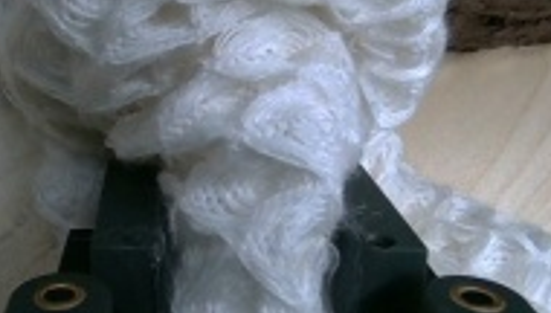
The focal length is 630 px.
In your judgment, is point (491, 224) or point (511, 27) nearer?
point (491, 224)

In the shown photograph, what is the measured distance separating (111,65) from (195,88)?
0.41 inches

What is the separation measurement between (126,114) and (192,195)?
0.049 ft

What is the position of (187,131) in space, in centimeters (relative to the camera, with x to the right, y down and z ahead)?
(-1.1, -0.3, 7.5)

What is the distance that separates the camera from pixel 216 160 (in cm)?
7.5

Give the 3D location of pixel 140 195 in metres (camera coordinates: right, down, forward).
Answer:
(-0.018, 0.005, 0.082)

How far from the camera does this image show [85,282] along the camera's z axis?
69 millimetres

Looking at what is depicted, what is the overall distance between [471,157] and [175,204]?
0.324ft

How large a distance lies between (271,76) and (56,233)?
6.5cm

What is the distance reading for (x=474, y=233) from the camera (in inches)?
4.25

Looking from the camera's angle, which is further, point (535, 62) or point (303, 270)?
point (535, 62)

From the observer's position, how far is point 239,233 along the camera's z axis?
0.242 feet

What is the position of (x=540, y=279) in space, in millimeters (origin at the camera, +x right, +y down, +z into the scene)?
(41, 20, 108)

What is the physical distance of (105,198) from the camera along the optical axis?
8.1 centimetres

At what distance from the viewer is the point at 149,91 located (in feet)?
0.25

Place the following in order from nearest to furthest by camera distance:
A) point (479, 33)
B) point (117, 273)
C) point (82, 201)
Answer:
point (117, 273) → point (82, 201) → point (479, 33)

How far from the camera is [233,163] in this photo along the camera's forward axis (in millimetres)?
75

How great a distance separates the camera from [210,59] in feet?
0.24

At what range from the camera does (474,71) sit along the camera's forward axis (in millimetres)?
167

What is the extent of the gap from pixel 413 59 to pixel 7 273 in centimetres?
8.3

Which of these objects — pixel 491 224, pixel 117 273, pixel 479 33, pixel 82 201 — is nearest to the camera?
pixel 117 273
